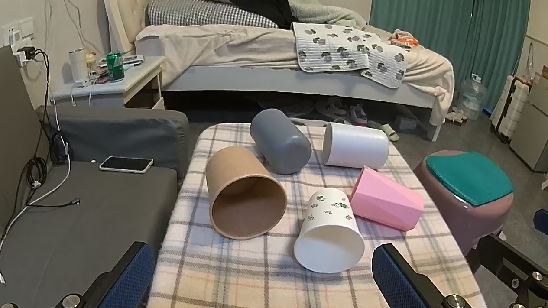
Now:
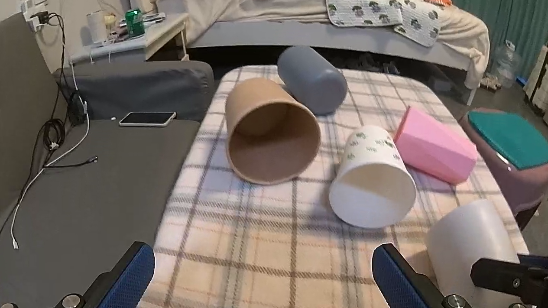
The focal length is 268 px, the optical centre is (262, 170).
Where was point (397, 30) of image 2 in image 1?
[363, 74]
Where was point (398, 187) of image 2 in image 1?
[351, 241]
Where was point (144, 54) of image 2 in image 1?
[123, 98]
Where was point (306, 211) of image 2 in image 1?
[275, 261]
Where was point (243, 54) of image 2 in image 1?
[215, 99]
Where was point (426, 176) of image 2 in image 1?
[379, 226]
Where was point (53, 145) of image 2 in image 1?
[36, 183]
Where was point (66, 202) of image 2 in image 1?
[51, 241]
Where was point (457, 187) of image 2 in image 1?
[407, 233]
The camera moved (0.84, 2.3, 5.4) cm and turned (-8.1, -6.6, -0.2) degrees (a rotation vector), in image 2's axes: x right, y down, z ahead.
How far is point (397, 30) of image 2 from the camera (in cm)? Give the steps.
Same point in image 1: (363, 74)
Lens distortion: too large to triangulate
Estimated depth ≈ 114.1 cm
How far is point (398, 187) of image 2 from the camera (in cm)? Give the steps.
Same point in image 1: (351, 241)
Lens distortion: too large to triangulate
Estimated depth ≈ 19.3 cm
